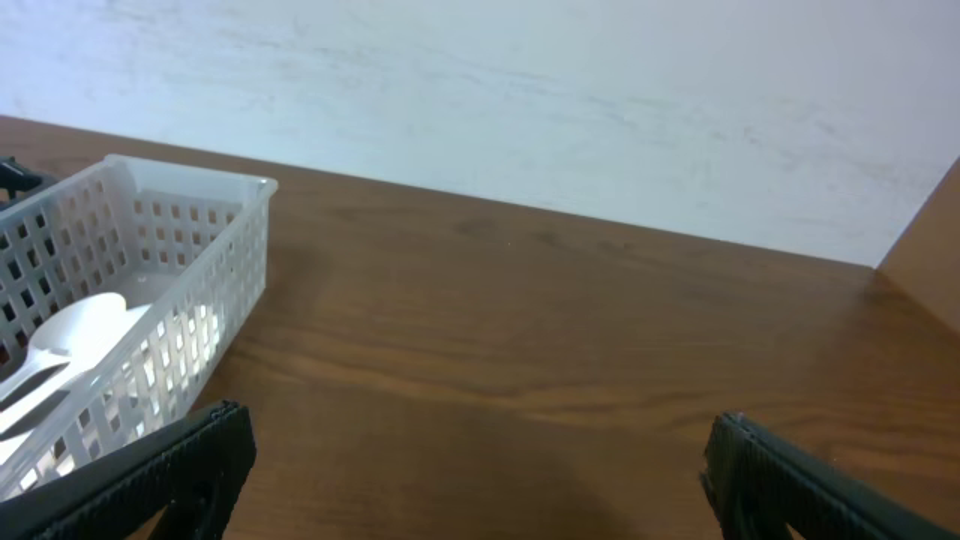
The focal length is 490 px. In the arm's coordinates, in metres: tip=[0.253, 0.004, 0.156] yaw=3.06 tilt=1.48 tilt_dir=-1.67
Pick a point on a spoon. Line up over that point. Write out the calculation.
Spoon: pixel (75, 333)
Spot straight below the gripper: below the image
Error right in the image ≈ -0.239 m
Error up in the image ≈ 0.178 m
Image right, in the arm's axes = (cos(yaw), sin(yaw)) = (cos(3.06), sin(3.06)) = (-0.997, 0.082)
Image up, in the arm's axes = (-sin(yaw), cos(yaw)) = (-0.082, -0.997)
Move = error right × image right + error up × image up = -0.239 × (-0.997, 0.082) + 0.178 × (-0.082, -0.997) = (0.224, -0.197) m
Goal = tip + move = (0.253, 0.004) + (0.224, -0.197) = (0.477, -0.193) m
Distance to move = √(0.224² + (-0.197)²) = 0.298 m
Lined up to begin with (within 0.02 m)? 0.298 ≥ 0.02, so no
